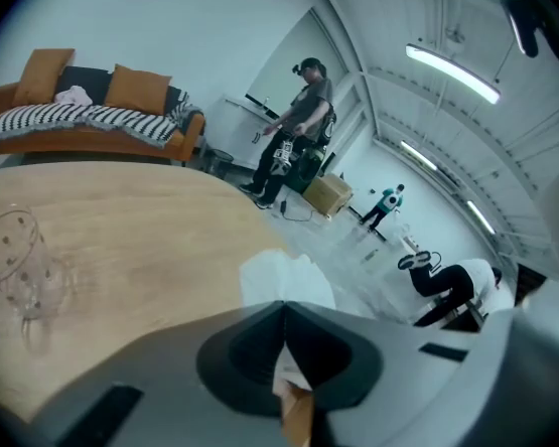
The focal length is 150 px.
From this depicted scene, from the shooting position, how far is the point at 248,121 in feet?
4.407

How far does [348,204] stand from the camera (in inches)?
192.38

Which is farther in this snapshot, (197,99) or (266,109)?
(266,109)

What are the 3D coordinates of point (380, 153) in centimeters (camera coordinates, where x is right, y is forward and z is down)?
(325.1, 414.6, -231.2)

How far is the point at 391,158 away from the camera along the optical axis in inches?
156.67

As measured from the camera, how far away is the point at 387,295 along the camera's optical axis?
1.521 m

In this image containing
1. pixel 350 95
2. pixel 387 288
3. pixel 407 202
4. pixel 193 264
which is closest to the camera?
pixel 193 264

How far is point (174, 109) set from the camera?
42.47 inches

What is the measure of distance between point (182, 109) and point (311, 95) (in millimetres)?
1072

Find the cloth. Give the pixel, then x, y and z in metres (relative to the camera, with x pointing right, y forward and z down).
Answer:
(285, 276), at (0.005, 0.122, 0.044)

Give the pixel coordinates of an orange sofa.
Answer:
(88, 142)

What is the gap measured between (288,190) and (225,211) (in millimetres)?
2192

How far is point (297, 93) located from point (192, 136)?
200.2 centimetres

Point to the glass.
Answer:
(10, 262)

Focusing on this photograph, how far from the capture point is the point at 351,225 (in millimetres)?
3217

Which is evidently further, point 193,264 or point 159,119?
point 159,119

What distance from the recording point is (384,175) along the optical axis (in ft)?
13.695

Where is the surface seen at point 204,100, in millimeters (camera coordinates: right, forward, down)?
(-800, 1281, -1316)

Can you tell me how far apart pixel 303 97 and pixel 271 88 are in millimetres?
1092

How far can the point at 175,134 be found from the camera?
0.902 m
